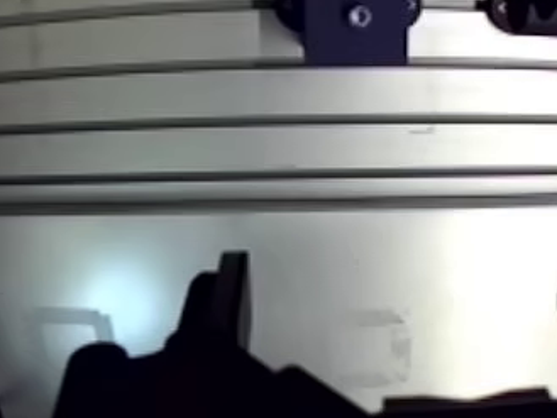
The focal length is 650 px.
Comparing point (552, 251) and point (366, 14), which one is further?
point (552, 251)

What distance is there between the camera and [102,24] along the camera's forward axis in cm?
51.6

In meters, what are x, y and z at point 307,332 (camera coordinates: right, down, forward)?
(0.028, 0.121, 0.627)

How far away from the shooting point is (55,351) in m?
0.643

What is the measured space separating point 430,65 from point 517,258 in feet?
0.672

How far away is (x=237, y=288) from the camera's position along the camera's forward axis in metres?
0.147

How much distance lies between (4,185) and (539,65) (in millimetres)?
503

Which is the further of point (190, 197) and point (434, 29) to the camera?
point (190, 197)

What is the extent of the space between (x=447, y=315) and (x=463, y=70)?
9.46 inches

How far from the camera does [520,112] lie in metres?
0.541

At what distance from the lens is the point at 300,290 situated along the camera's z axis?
60.7 centimetres

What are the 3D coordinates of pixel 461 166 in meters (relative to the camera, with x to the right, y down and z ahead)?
(0.163, -0.037, 0.564)

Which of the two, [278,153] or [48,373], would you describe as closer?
[278,153]

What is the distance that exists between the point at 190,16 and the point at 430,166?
0.245 meters

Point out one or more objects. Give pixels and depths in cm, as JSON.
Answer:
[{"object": "worktop", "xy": [325, 144], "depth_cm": 55.8}]

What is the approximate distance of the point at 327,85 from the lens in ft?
1.759

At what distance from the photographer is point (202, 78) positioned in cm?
53.5

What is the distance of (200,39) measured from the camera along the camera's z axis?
20.49 inches
